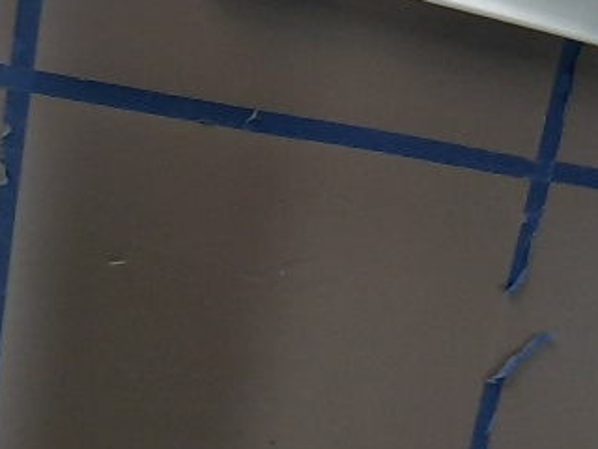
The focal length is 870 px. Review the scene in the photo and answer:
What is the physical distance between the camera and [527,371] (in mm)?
420

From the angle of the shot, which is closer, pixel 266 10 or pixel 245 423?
pixel 266 10

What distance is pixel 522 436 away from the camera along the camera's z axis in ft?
1.40

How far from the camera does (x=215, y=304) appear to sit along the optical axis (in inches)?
15.86

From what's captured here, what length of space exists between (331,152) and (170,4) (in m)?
0.10

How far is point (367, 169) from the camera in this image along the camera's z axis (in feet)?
1.31

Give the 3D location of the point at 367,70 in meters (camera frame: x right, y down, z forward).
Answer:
(0.030, -0.069, 0.393)

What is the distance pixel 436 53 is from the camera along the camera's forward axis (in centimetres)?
39.5

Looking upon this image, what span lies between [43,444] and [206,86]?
0.18m

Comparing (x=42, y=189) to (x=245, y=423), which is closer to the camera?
(x=42, y=189)

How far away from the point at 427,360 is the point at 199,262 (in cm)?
11.8

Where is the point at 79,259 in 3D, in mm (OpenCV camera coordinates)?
(-101, 16, 392)

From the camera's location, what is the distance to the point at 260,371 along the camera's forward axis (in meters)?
0.41

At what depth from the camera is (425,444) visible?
423 mm

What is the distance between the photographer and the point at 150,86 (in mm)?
383

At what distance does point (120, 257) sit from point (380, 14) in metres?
0.16

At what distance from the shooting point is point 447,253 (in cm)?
40.8

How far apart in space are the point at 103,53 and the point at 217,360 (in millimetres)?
150

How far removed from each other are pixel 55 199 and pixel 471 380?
21.3cm

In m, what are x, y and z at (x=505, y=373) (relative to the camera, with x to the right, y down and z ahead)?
(0.098, 0.071, 0.420)
